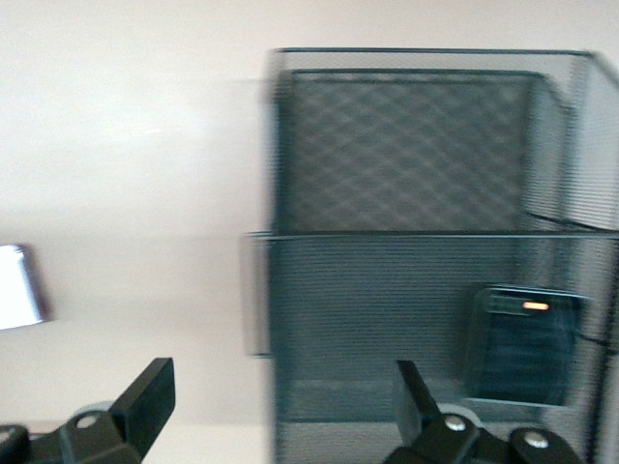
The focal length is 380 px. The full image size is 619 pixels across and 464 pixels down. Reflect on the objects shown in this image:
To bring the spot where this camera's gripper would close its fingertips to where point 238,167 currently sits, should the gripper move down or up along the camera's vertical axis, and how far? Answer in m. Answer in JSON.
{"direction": "up", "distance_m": 0.125}

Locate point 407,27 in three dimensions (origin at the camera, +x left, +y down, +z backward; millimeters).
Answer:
(-90, -193, -348)

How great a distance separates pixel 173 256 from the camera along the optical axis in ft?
1.263

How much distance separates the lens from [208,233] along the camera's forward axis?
0.381 m

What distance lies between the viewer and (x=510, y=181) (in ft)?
1.213

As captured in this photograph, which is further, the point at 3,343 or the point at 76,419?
the point at 3,343

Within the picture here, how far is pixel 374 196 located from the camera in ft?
1.223

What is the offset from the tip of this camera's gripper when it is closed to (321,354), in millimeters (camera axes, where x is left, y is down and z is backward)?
(-21, 68, -230)

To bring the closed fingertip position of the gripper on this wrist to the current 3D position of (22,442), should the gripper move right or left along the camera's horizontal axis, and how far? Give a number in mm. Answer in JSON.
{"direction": "left", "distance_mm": 66}

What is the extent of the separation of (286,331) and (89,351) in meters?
0.218

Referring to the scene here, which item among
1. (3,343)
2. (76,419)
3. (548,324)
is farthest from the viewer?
(3,343)

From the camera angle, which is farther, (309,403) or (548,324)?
(309,403)

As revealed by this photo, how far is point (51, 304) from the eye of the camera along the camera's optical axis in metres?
0.394

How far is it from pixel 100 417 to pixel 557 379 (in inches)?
10.92

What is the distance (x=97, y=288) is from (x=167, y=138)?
0.574ft

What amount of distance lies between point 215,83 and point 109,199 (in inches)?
6.20

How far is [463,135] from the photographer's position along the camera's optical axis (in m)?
0.363

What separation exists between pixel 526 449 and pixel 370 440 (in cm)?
25.8

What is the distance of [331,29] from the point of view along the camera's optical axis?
1.146 feet

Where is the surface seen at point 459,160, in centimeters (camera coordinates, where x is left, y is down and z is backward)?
(-14.6, -7.1, -36.7)

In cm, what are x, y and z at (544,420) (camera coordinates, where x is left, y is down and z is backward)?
(-20.6, 16.6, -32.8)

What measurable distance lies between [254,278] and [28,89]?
0.287m

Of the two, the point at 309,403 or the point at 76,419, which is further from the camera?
the point at 309,403

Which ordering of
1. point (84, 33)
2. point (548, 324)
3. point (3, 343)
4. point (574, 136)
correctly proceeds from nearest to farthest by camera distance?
point (548, 324)
point (574, 136)
point (84, 33)
point (3, 343)

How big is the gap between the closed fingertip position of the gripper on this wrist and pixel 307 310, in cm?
22.4

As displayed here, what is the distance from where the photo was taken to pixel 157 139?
366 mm

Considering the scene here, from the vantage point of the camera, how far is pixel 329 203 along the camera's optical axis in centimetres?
37.3
